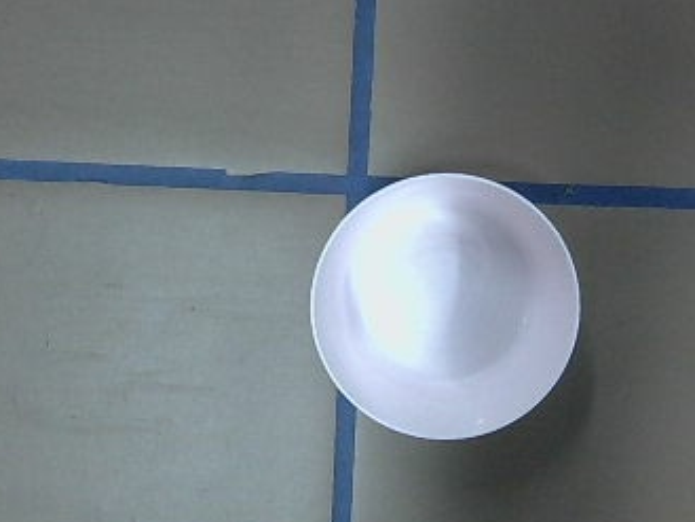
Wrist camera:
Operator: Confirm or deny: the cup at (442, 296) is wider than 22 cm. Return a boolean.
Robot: false
